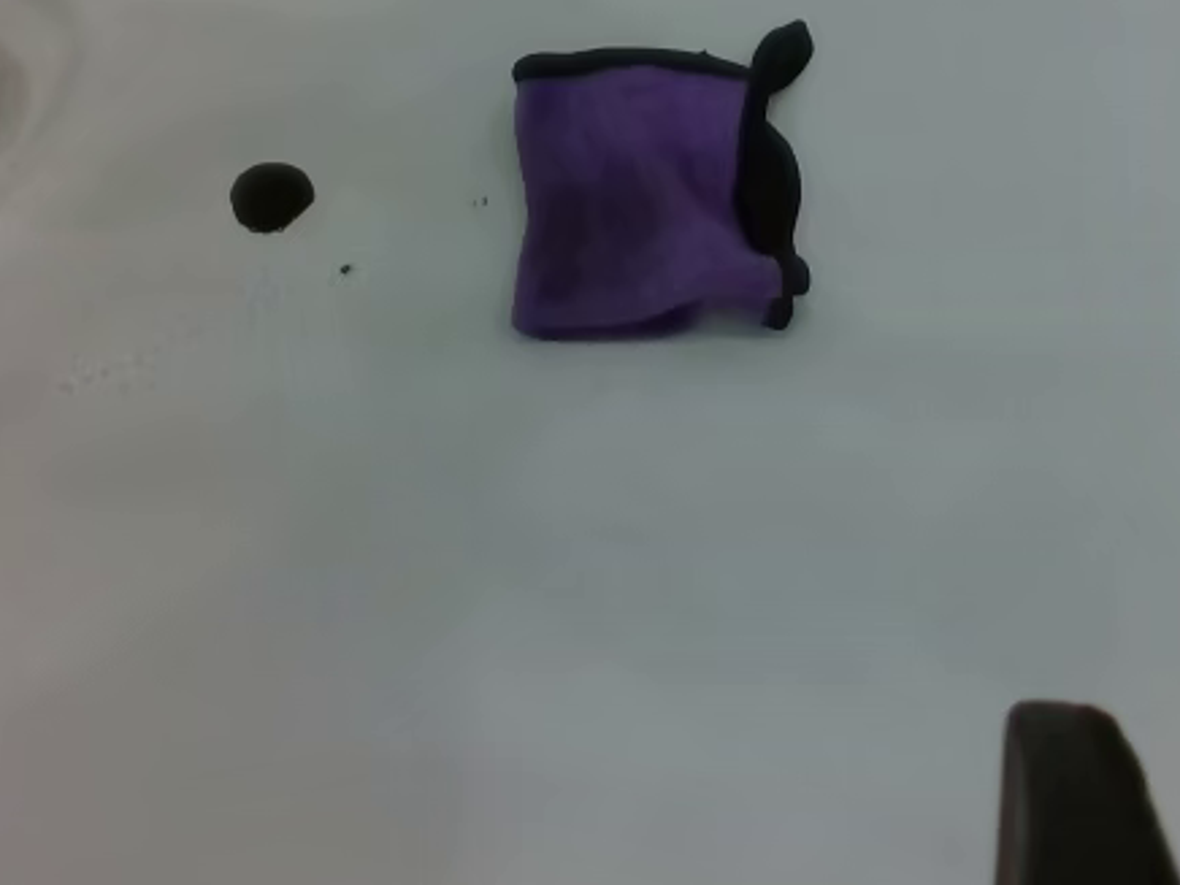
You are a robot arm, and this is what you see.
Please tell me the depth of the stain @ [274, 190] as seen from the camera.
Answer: 23.8 inches
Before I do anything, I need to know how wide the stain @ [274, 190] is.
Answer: 1.1 inches
